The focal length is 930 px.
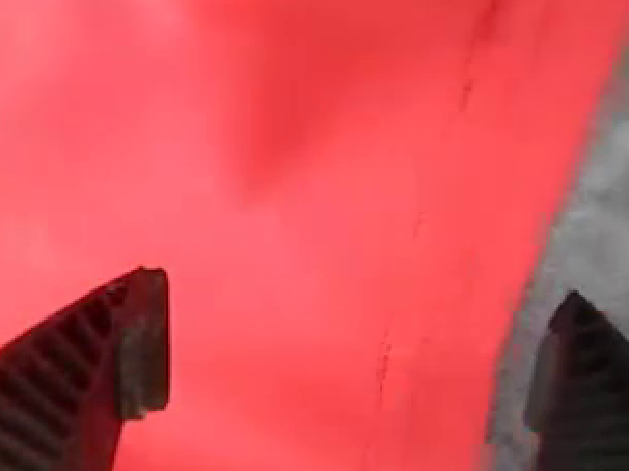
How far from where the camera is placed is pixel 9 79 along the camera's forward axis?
5.15 inches

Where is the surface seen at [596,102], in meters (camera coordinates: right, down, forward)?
(0.039, -0.018, 0.131)

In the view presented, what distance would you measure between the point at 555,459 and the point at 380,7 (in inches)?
2.38

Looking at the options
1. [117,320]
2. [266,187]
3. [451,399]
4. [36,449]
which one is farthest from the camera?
[451,399]

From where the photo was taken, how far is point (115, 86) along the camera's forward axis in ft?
0.432

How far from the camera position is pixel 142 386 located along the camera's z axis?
0.119 m

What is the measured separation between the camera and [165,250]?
0.494ft

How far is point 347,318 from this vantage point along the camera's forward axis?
0.522 feet

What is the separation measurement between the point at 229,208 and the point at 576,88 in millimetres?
54

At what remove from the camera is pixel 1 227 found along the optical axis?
0.489 feet

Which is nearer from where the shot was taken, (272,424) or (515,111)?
(515,111)

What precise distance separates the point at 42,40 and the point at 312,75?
3.8cm

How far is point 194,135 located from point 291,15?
2.4 centimetres

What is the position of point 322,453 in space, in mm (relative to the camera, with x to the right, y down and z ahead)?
(1, 40, 178)

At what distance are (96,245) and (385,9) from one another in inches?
2.38

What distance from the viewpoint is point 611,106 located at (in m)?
0.132

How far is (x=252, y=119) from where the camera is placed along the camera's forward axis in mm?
133

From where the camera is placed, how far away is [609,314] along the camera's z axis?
15.7 centimetres

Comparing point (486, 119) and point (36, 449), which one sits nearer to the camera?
point (36, 449)

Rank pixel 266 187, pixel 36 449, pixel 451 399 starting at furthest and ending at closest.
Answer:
1. pixel 451 399
2. pixel 266 187
3. pixel 36 449

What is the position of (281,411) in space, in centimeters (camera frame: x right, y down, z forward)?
(-0.6, 3.1, 17.2)

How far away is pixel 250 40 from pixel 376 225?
0.038 metres

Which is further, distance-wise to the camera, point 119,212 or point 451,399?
point 451,399
